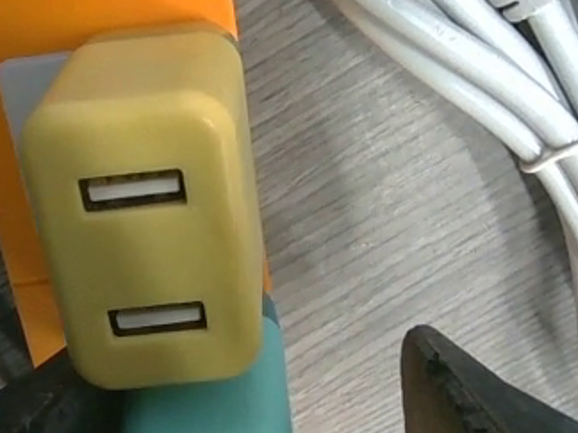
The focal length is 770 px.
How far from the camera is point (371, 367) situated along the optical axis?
7.62 inches

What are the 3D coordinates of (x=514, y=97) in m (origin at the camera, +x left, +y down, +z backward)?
(-0.042, -0.022, -0.146)

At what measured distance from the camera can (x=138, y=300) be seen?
96 mm

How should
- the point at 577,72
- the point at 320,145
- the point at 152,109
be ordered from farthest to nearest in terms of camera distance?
the point at 320,145 > the point at 577,72 > the point at 152,109

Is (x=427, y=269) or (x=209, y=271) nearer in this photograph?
(x=209, y=271)

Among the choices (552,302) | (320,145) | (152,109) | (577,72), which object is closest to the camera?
(152,109)

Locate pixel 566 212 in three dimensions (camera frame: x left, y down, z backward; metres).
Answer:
(-0.056, -0.001, -0.157)

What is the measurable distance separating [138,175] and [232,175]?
1.1 centimetres

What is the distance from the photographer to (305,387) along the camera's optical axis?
0.194m

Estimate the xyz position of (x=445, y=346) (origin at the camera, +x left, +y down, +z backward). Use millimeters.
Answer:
(-25, 21, -122)

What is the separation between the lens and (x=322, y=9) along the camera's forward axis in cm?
15.9

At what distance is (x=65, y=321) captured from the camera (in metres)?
0.097

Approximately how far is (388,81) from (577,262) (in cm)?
5.7

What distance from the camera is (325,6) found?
0.158 meters

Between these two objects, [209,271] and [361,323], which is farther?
[361,323]

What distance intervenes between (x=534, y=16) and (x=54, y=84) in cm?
9.2

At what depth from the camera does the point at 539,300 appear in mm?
190

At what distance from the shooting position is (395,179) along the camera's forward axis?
175mm

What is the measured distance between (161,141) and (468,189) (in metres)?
0.105

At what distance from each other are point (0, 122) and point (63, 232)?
0.049 m

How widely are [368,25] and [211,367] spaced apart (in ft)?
0.252

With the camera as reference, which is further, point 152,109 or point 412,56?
point 412,56

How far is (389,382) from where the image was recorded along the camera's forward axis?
7.71 inches
